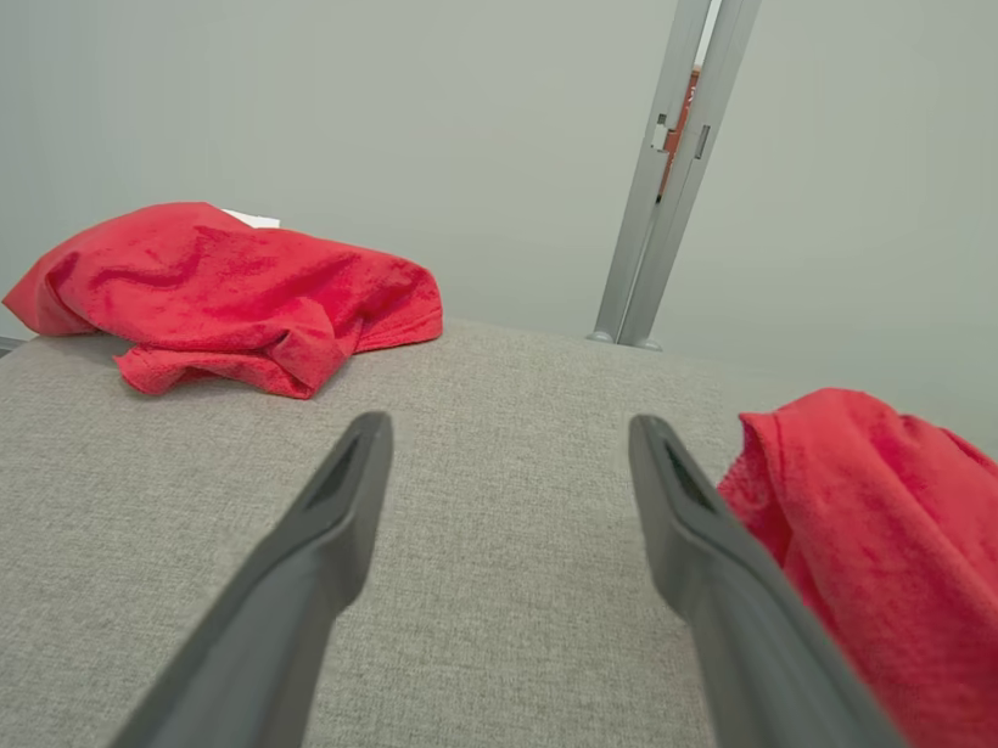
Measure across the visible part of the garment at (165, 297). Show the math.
Physical span ~ 27.8 cm
Endpoints: (10, 292), (441, 306)
Span in pixels = sqrt((441 - 10)**2 + (306 - 292)**2) = 431 px
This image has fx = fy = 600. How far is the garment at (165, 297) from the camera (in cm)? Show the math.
Distance from the camera = focal length * physical span / span in pixels = 600 * 27.8 / 431 = 38.7 cm
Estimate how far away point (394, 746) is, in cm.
18.2
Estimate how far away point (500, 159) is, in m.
0.68
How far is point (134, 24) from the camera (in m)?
0.63
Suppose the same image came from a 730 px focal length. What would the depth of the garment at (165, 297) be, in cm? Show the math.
Distance from the camera = focal length * physical span / span in pixels = 730 * 27.8 / 431 = 47.1 cm
